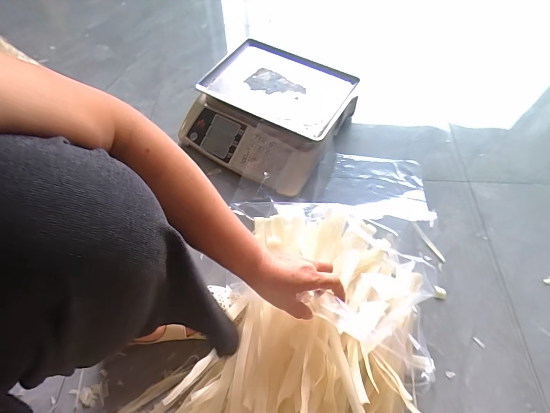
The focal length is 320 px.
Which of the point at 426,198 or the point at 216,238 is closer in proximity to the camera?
the point at 216,238

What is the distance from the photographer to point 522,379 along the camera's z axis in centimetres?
54.5

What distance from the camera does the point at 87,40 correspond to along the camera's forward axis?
3.381ft

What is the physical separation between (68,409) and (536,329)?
82.5 centimetres

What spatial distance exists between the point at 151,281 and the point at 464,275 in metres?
0.63

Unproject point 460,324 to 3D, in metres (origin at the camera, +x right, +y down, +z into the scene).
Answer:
(0.339, 0.216, 0.587)

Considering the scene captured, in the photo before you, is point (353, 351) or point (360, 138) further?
point (360, 138)

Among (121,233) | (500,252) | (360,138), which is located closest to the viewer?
(121,233)

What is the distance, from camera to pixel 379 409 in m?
0.47

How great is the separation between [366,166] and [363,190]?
0.07 metres

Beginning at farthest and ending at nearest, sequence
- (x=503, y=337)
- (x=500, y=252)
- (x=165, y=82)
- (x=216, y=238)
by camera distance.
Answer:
(x=165, y=82)
(x=500, y=252)
(x=503, y=337)
(x=216, y=238)

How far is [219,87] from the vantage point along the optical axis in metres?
0.74

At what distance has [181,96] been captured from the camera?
2.956ft

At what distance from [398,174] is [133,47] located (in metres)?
1.02

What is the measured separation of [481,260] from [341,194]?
0.31m

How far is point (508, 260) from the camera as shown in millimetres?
657

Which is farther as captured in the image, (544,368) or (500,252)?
(500,252)

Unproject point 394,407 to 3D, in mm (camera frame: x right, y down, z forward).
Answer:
(181, 303, 482)

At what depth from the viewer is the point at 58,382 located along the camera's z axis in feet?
1.75

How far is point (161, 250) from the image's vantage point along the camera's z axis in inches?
8.84

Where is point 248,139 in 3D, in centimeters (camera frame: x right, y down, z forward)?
(-6.1, -15.4, 72.9)

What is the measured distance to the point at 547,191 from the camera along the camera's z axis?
2.443 feet

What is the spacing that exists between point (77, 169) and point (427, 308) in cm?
61.0
